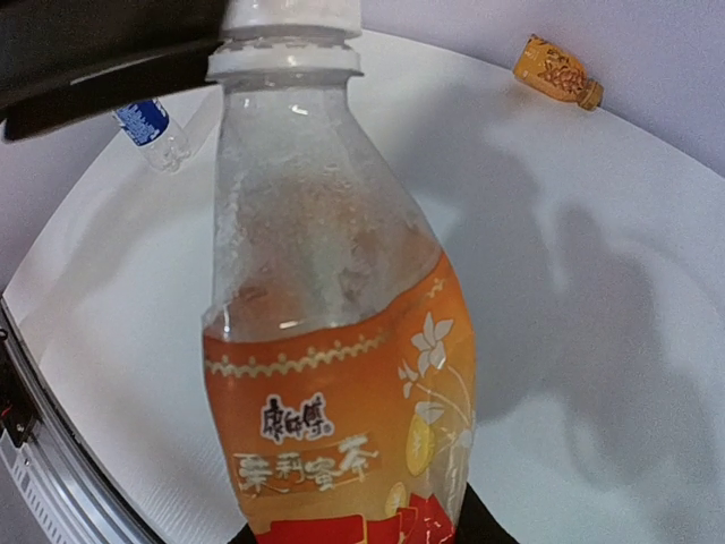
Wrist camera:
(1) How far back is the point at x=104, y=330 relative to the point at x=129, y=74, as seen by the camera? A rough figure will do.
Solution: 0.31m
(2) How far back is the point at x=484, y=187 relative to the point at x=265, y=305, as seen by the camera? A rough figure will do.
Solution: 0.34m
(3) How much distance separates the camera from the point at x=543, y=40? A rough figure will do.
Solution: 0.39m
(4) From this vantage point, how far off is the point at x=295, y=492? A rough figure will do.
Solution: 0.05m
(5) Depth to the point at x=630, y=109, please. A rough figure will do.
Solution: 0.40m
(6) The point at x=104, y=330 to the point at x=295, y=492, how far? A rough figure will do.
Solution: 0.46m
